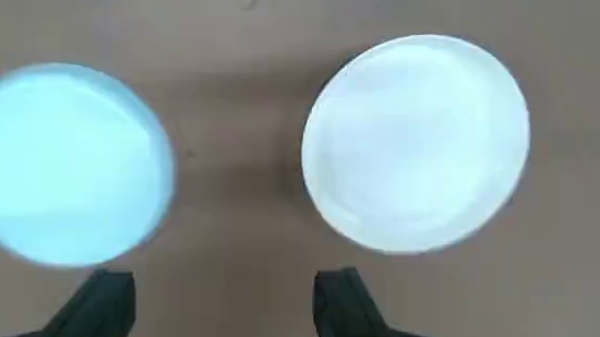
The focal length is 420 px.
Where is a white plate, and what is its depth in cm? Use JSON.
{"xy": [417, 140], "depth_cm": 35.8}
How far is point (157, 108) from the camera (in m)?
0.353
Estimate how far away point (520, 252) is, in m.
0.397
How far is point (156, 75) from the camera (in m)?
0.346
